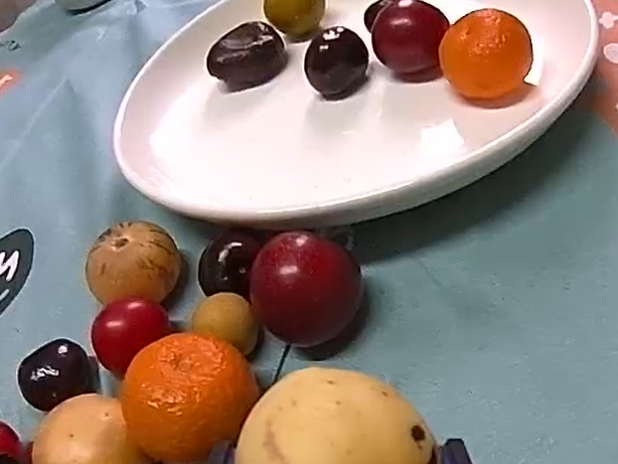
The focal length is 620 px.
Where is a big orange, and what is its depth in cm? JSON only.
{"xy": [191, 392], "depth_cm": 18.7}
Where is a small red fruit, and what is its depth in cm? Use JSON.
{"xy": [130, 323], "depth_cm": 23.1}
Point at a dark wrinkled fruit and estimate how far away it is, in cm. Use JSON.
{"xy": [248, 55], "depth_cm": 33.1}
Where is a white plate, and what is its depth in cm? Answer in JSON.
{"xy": [264, 155], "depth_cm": 30.1}
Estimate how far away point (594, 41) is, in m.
0.241
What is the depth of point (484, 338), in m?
0.212
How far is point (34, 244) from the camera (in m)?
0.329
